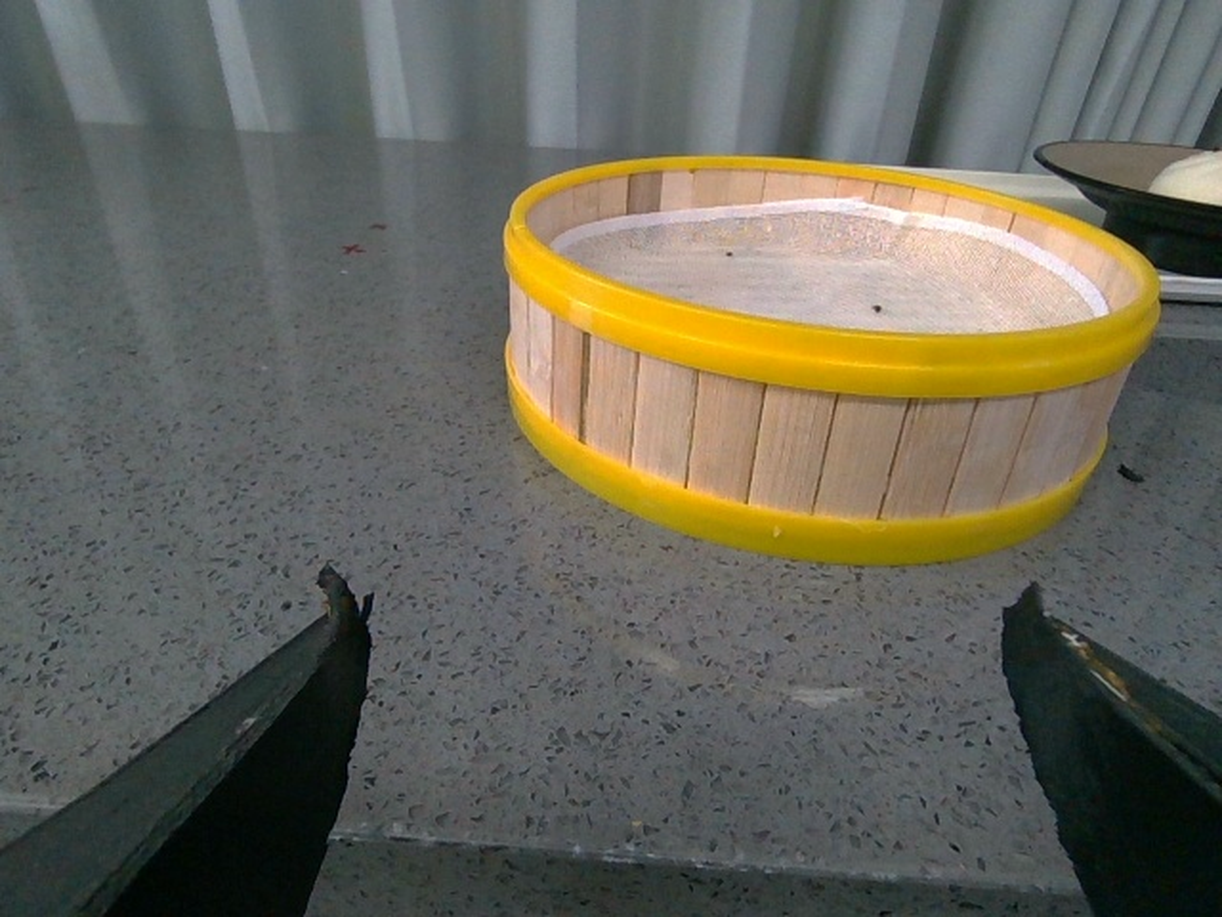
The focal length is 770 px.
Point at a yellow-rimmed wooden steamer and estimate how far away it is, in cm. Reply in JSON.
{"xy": [812, 440], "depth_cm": 19.4}
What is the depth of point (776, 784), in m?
0.153
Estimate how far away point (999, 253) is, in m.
0.322
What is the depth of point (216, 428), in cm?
26.2
